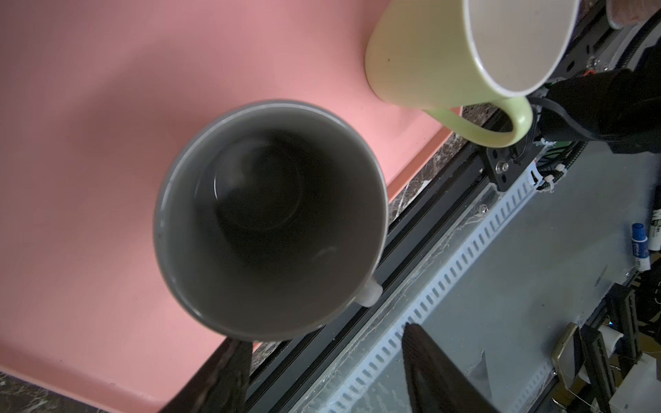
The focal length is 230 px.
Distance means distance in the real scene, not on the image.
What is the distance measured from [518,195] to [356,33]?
0.28 m

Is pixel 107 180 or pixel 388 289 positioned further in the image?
pixel 388 289

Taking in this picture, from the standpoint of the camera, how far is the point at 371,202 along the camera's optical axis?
0.10m

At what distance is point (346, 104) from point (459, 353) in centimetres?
35.3

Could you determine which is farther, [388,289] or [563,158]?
[563,158]

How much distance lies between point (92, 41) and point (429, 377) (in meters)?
0.22

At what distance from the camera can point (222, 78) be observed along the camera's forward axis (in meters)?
0.16

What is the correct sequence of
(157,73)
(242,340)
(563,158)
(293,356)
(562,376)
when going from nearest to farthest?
(242,340), (157,73), (293,356), (563,158), (562,376)

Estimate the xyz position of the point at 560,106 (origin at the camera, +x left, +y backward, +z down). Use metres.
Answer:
(-0.238, -0.236, -0.096)

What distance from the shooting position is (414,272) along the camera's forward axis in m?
0.27

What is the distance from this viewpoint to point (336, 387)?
25.8 centimetres

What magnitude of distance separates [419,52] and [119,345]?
0.27 metres

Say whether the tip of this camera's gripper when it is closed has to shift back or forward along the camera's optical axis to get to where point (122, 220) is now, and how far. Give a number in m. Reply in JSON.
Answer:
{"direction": "forward", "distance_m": 0.062}

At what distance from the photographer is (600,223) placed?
40.4 cm

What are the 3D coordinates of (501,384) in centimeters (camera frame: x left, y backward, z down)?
(-29.7, -39.5, 28.3)

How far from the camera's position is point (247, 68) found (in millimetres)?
162

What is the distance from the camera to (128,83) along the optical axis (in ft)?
0.46

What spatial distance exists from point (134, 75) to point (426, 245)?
0.932 feet

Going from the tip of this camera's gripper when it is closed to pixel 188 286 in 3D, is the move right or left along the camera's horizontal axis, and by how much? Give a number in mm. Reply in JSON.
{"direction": "left", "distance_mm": 44}

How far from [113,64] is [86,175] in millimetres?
65

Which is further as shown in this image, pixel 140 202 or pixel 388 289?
pixel 388 289

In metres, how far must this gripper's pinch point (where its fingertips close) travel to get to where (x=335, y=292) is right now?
0.02

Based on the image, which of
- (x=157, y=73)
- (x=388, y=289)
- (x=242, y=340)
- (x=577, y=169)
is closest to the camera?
(x=242, y=340)

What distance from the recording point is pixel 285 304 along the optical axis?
0.329 feet

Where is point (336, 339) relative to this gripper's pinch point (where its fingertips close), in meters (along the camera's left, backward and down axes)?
(-0.010, -0.154, 0.081)

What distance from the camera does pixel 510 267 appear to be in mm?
331

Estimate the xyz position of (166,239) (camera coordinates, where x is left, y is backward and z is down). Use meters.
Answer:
(0.047, -0.067, 0.009)
